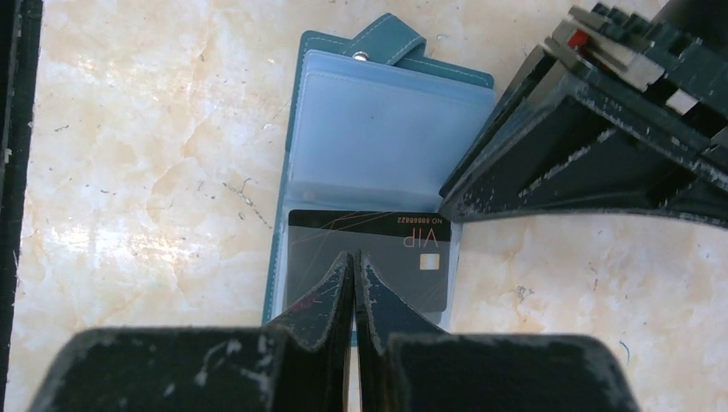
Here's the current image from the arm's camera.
Q1. Identify the one closer to the camera: the black VIP credit card @ (403, 258) or point (318, 80).
A1. It looks like point (318, 80) is nearer.

Q2. Depth to point (293, 21), please.
A2. Roughly 0.178 m.

Q3. Is point (80, 331) more distant from the camera than 0.07 m?
A3. yep

Q4. Depth of point (203, 89) from the viewer?
A4. It's roughly 0.174 m from the lens.

Q5. What's the z-distance of point (184, 127) from the camera?
A5. About 0.174 m.

Q6. How far away from the viewer does point (458, 178) sit?
A6. It's about 0.173 m away.

